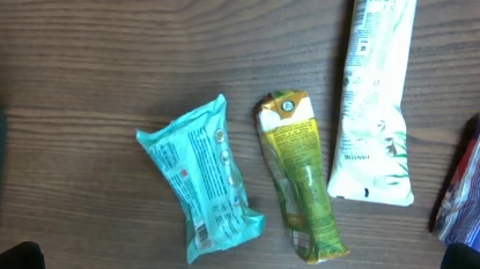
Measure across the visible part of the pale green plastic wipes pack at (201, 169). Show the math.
Real size ≈ 12.1 cm
Edge pixels: (180, 117), (233, 247)
Size in pixels = √((233 - 180)² + (247 - 117)²) = 140 px
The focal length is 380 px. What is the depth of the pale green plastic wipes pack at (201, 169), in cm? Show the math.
Distance from the camera = focal length × real size / size in pixels = 380 × 12.1 / 140 = 32.8 cm
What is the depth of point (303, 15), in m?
0.346
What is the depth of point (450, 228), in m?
0.315
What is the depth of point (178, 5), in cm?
34.9
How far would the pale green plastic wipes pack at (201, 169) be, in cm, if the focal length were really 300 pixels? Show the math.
Distance from the camera = focal length × real size / size in pixels = 300 × 12.1 / 140 = 25.9 cm
